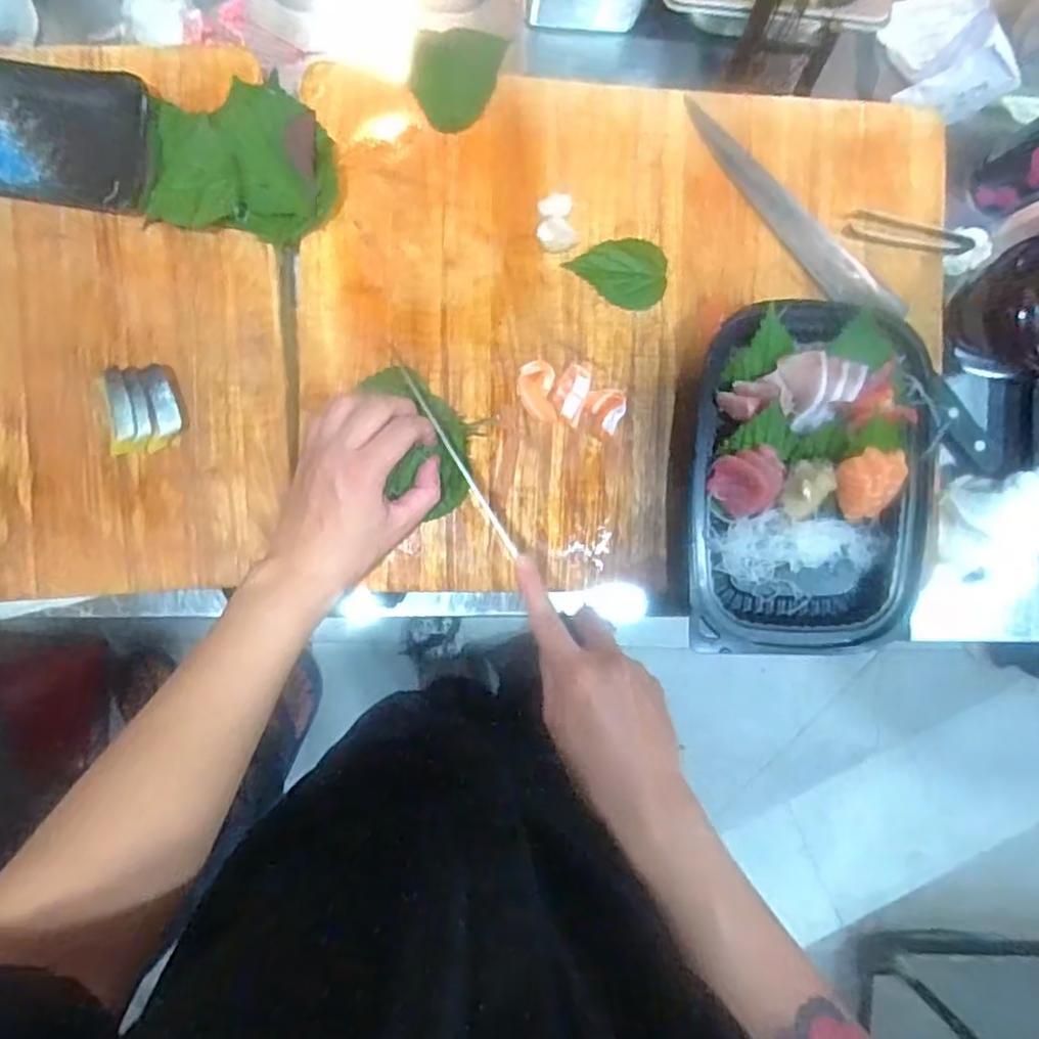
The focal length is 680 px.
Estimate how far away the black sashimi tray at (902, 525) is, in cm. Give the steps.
Edges: (811, 300), (811, 653)
True size ≈ 26.4 cm
Size in pixels = 653 − 300 = 353 px
Depth = focal length × true size ÷ size in pixels = 680 × 26.4 ÷ 353 = 50.9 cm
